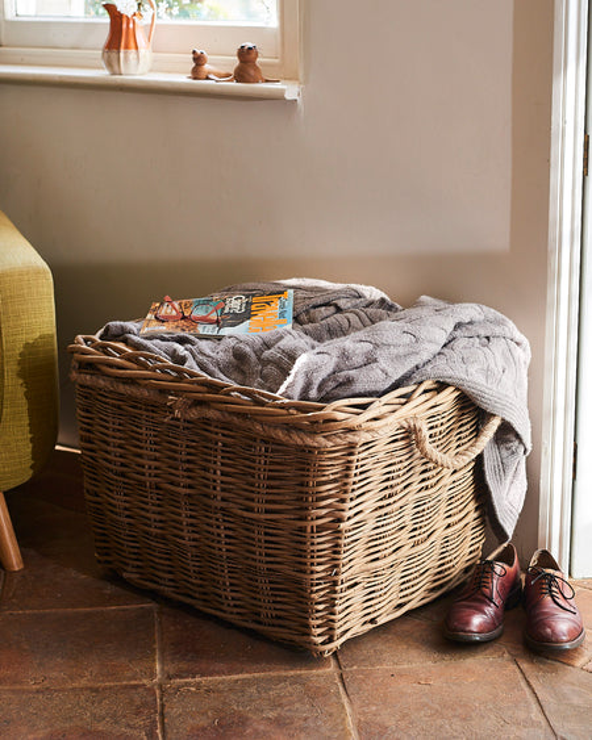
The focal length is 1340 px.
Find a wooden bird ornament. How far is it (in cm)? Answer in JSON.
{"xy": [247, 67], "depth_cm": 281.6}
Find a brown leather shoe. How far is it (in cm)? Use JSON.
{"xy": [486, 598], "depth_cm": 243.3}
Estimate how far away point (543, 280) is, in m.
2.566
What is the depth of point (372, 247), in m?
2.772
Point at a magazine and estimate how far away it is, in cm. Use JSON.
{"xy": [221, 314], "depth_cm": 256.5}
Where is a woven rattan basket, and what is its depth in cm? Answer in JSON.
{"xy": [279, 494], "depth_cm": 226.4}
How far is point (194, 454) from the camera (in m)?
2.358
